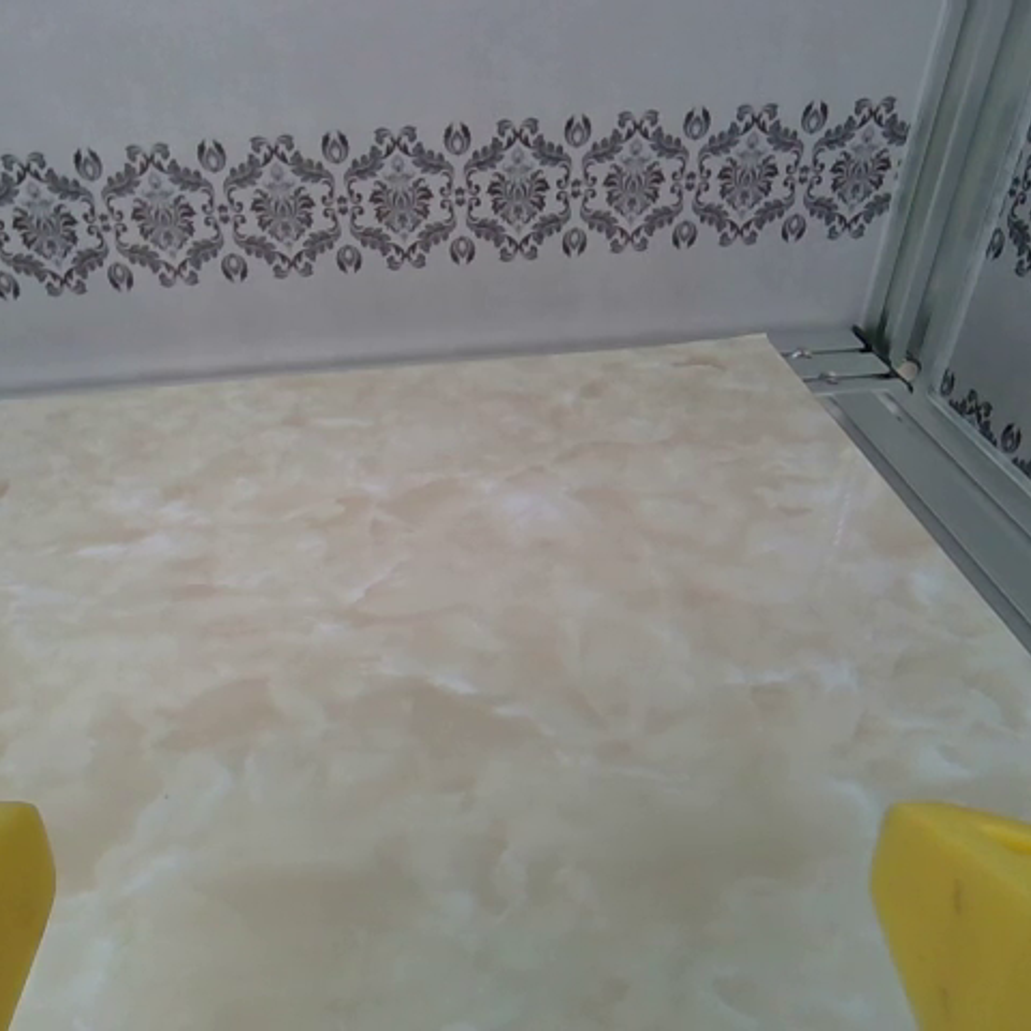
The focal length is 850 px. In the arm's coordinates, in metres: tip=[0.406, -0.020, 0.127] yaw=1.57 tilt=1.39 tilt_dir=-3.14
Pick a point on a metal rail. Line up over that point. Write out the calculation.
Metal rail: at (999, 540)
Spot straight below the gripper: below the picture
Error right in the picture ≈ 0.215 m
Error up in the picture ≈ 0.212 m
Picture right, in the arm's axes = (cos(yaw), sin(yaw)) = (cos(1.57), sin(1.57)) = (0.001, 1.000)
Picture up, in the arm's axes = (-sin(yaw), cos(yaw)) = (-1.000, 0.001)
Move = error right × picture right + error up × picture up = 0.215 × (0.001, 1.000) + 0.212 × (-1.000, 0.001) = (-0.212, 0.215) m
Target = tip + move = (0.406, -0.020) + (-0.212, 0.215) = (0.194, 0.195) m
Length of the move = √((-0.212)² + 0.215²) = 0.302 m
Lined up already (within 0.02 m)? 0.302 ≥ 0.02, so no
